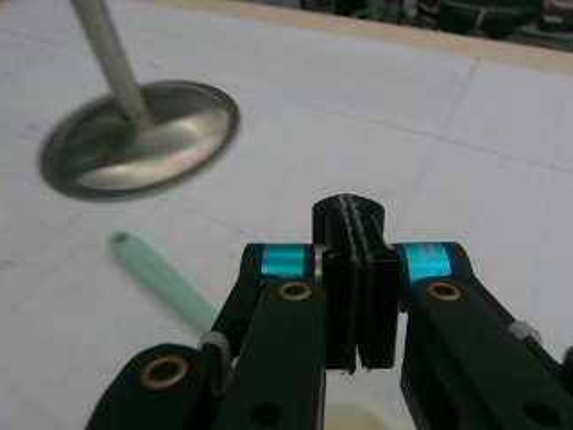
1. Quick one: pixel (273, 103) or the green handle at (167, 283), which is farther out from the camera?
In this photo, of the green handle at (167, 283) and pixel (273, 103), the more distant one is pixel (273, 103).
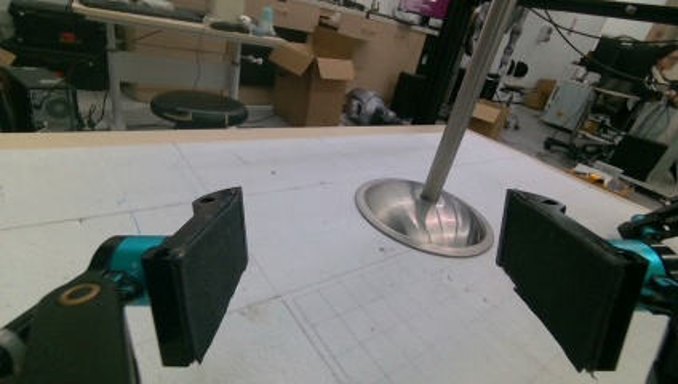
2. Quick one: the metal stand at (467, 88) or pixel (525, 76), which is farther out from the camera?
In this photo, of pixel (525, 76) and the metal stand at (467, 88), the more distant one is pixel (525, 76).
